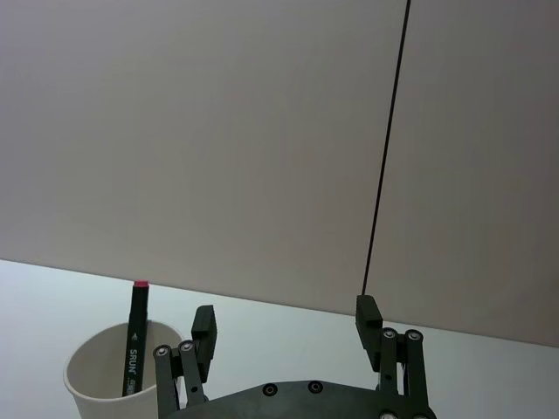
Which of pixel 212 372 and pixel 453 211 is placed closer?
pixel 212 372

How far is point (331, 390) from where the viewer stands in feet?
0.33

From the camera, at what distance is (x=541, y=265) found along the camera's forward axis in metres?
0.45

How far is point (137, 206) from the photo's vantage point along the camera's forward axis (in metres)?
0.55

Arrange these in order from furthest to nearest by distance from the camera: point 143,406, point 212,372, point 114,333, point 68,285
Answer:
point 68,285
point 212,372
point 114,333
point 143,406

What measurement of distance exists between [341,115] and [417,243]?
20.6 centimetres

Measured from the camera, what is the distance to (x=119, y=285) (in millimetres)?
579

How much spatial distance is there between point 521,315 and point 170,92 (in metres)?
0.58

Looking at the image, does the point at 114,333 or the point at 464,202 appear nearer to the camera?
the point at 114,333

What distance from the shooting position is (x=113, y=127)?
0.51m

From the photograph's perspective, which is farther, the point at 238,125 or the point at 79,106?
the point at 79,106

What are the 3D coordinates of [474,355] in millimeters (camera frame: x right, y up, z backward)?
(272, -201, -468)

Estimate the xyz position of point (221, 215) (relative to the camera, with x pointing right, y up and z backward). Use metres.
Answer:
(-0.084, -0.008, -0.522)

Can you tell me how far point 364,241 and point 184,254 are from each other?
0.933ft

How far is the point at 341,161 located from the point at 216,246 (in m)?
0.23

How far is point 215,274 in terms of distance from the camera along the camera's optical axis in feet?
1.84

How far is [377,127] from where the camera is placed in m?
0.44

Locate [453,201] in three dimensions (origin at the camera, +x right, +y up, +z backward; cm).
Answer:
(23.1, 1.2, -44.8)

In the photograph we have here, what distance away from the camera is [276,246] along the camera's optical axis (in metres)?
0.52

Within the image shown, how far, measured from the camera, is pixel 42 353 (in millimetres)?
436

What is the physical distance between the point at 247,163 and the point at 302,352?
0.881ft

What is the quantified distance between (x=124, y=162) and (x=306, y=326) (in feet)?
1.21

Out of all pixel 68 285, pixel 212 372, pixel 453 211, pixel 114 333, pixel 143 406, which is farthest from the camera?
pixel 68 285
